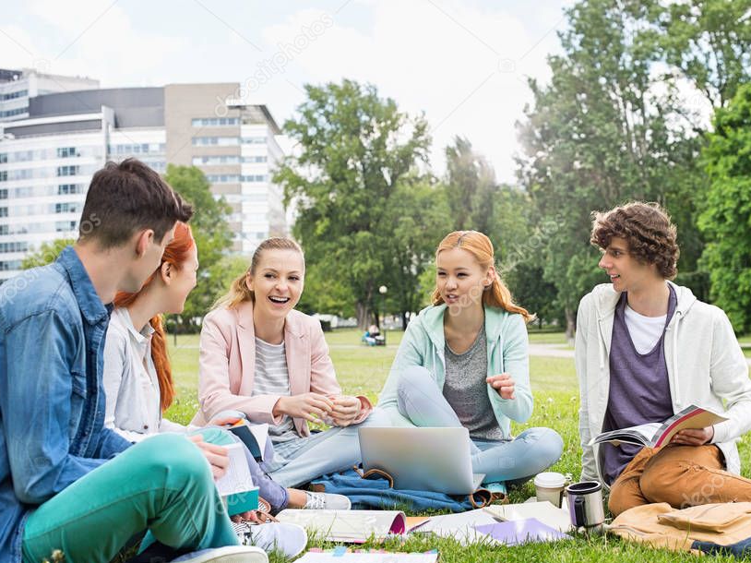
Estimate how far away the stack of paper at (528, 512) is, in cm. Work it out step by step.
Edge pixels: (486, 507), (571, 524)
True size across the line of sight ~ 38.2 cm
Apparent size = sqrt((571 - 486)**2 + (524 - 507)**2) = 87 px
Focal length ~ 740 px
Distance from the camera = focal length * true size / apparent size = 740 * 38.2 / 87 = 324.9 cm
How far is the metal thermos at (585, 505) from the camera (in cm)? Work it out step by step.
Edge pixels: (585, 481), (585, 529)
True size across the line of sight ~ 19.0 cm
Apparent size = 529 - 481 = 48 px
Distance from the camera = focal length * true size / apparent size = 740 * 19.0 / 48 = 292.9 cm
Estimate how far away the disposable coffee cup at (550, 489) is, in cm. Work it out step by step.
Edge pixels: (558, 472), (558, 507)
True size across the line of sight ~ 16.7 cm
Apparent size = 507 - 472 = 35 px
Distance from the camera = focal length * true size / apparent size = 740 * 16.7 / 35 = 353.1 cm
